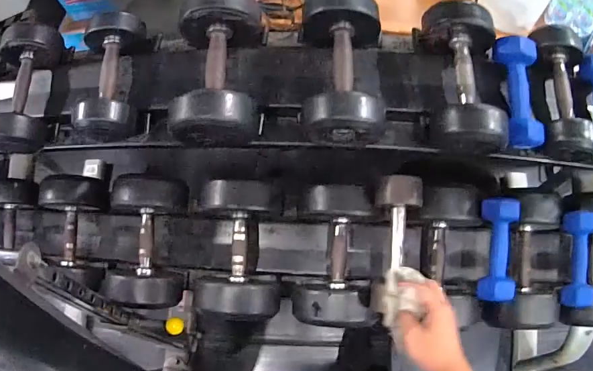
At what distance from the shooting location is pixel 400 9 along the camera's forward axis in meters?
0.89

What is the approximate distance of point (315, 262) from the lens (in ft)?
3.00

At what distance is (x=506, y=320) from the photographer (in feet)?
2.54

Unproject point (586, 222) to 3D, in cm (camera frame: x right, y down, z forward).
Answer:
(60.7, 5.9, 70.2)

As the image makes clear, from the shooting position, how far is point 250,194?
0.82m

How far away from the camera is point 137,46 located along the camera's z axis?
745 millimetres

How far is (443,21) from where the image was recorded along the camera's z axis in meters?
0.62

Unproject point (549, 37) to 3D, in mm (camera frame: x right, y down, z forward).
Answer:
(471, -278, 626)

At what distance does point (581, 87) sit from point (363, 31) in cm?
56.5

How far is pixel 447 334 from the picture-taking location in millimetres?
470

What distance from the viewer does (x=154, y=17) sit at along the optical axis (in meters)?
0.93

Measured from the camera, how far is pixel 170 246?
3.100 feet

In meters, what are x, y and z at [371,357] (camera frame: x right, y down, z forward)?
(0.253, 0.542, 1.232)
